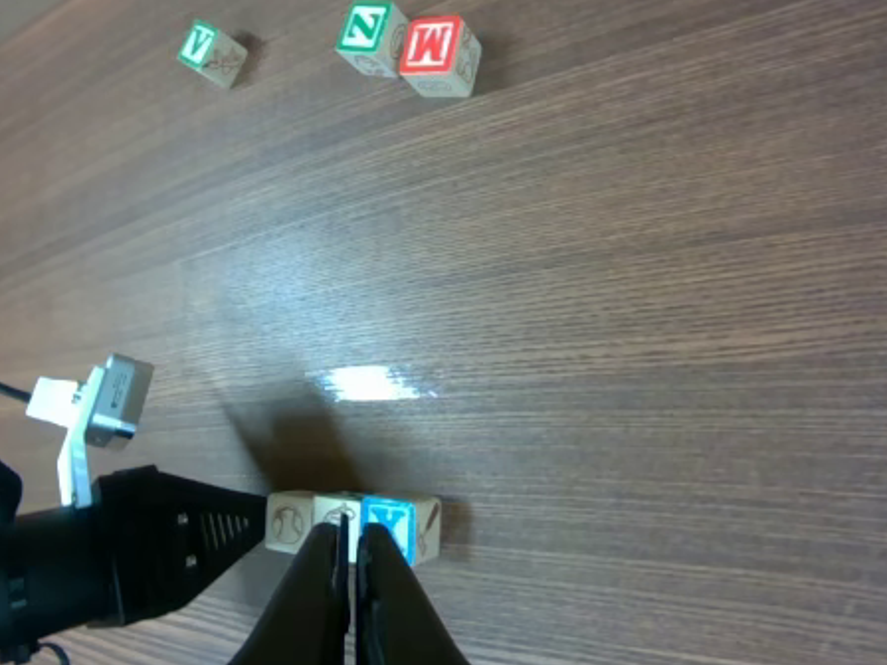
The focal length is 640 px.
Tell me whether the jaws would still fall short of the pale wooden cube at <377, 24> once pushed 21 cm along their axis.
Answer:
yep
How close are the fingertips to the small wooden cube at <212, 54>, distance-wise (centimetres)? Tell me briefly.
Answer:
It's 40.9 cm.
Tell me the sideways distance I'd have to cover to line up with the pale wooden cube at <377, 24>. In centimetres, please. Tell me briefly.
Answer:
Around 1.3 cm to the right.
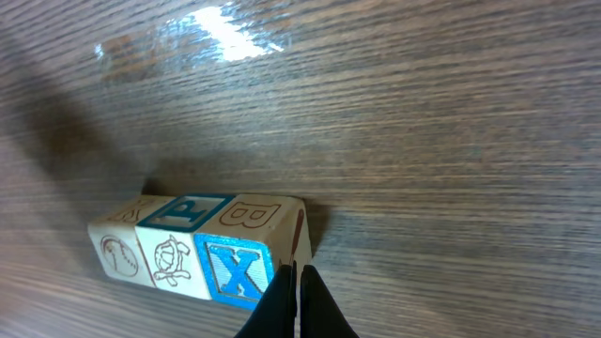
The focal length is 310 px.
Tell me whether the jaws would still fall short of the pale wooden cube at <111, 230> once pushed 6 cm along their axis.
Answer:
nope
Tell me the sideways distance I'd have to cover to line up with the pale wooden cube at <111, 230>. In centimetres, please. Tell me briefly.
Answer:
Around 7.4 cm to the left.
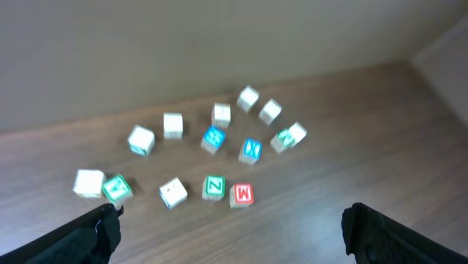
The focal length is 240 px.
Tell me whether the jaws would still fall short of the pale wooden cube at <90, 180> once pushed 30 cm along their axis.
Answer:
nope
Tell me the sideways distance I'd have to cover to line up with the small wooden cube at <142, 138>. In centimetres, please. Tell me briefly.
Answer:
Around 14.6 cm to the left.
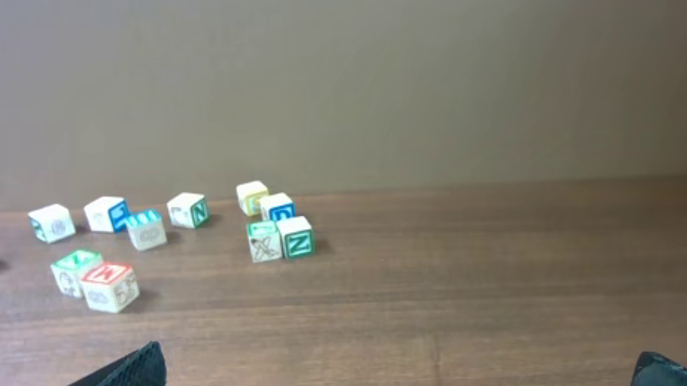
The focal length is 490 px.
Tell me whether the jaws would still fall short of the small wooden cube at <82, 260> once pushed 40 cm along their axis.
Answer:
nope
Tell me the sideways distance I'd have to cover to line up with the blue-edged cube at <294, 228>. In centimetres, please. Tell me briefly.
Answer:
Around 10.6 cm to the left.
